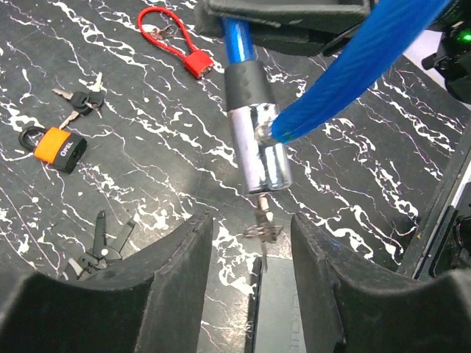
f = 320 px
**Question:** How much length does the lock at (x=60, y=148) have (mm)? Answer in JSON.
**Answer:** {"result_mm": 76}

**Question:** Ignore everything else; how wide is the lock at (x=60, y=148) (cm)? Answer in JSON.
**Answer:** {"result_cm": 4.3}

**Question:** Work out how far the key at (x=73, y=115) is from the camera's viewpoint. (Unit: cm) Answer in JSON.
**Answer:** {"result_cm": 41.2}

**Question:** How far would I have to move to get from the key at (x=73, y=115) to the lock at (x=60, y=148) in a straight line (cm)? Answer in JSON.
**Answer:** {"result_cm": 5.8}

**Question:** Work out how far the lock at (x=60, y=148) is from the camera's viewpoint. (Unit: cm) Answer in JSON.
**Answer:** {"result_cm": 37.8}

